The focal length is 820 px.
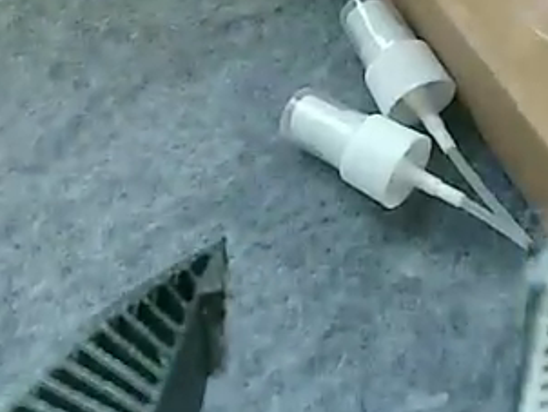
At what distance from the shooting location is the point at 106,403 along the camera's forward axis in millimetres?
98

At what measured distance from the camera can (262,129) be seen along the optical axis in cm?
26.1

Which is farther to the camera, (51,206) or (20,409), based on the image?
(51,206)

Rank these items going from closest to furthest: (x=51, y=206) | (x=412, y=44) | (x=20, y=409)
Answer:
(x=20, y=409)
(x=412, y=44)
(x=51, y=206)

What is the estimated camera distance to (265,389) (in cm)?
22.7

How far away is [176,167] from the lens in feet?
0.855

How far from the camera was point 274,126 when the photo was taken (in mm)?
260

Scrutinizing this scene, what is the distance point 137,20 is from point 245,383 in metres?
0.136

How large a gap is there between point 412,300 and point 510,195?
42 millimetres

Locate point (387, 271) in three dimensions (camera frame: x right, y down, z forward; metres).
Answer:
(0.032, 0.018, 0.234)

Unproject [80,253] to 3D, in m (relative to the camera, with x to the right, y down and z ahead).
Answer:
(-0.060, 0.015, 0.254)

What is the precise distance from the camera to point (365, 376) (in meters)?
0.223

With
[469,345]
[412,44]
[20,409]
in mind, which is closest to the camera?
[20,409]

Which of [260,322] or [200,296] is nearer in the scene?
[200,296]

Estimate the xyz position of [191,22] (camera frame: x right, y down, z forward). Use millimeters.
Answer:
(-29, -65, 284)

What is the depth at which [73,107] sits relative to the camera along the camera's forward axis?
0.278m

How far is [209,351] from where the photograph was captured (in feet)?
0.412

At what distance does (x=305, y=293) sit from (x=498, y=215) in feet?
0.193

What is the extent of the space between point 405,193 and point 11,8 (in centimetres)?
16.8

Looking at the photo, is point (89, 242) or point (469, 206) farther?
point (89, 242)

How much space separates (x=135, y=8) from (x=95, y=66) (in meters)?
0.027

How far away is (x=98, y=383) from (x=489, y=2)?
205 millimetres

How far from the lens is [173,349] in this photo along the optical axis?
0.110 meters
